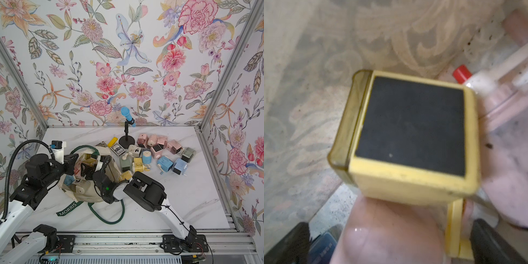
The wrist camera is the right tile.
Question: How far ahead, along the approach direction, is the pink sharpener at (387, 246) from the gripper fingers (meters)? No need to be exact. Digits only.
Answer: 0.01

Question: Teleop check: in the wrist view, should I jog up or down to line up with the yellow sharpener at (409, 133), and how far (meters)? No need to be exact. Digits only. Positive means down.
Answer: -0.06

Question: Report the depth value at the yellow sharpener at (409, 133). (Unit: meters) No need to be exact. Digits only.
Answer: 0.07

